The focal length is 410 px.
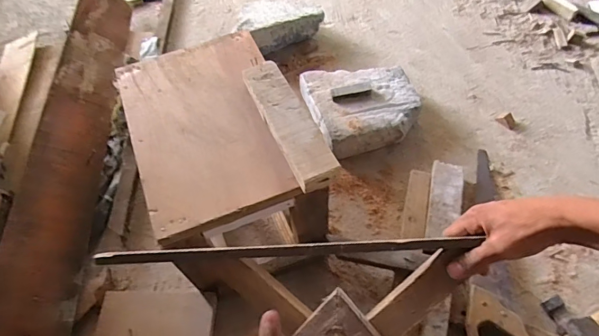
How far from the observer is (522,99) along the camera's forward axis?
856 mm

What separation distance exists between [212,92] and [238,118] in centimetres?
7.1

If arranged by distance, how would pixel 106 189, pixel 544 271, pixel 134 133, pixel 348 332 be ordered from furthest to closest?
1. pixel 106 189
2. pixel 544 271
3. pixel 134 133
4. pixel 348 332

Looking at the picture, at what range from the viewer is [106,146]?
834mm

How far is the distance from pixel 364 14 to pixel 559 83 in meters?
0.472

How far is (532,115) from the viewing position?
83.4 cm

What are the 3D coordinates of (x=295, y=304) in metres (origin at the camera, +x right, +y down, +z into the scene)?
(-0.005, 0.160, 0.489)

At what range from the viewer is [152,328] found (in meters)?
0.622

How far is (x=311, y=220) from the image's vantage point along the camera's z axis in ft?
1.959

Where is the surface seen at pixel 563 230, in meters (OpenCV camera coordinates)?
(0.239, 0.056, 0.375)

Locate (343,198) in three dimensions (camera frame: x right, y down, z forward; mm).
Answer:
(79, 55, 753)

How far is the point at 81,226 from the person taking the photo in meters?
0.708

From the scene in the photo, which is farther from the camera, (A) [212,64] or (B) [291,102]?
(A) [212,64]

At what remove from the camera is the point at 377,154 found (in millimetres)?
821

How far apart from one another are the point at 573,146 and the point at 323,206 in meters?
0.529

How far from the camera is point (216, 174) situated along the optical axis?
540mm

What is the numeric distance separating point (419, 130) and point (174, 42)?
64.5 centimetres

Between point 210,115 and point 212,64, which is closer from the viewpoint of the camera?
point 210,115

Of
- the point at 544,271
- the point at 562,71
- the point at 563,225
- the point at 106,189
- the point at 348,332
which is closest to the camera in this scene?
the point at 563,225

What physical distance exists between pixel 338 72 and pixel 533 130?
0.396 m

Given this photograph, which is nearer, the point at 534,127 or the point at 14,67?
the point at 534,127

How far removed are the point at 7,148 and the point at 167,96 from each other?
382 mm

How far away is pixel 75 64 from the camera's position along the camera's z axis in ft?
2.883
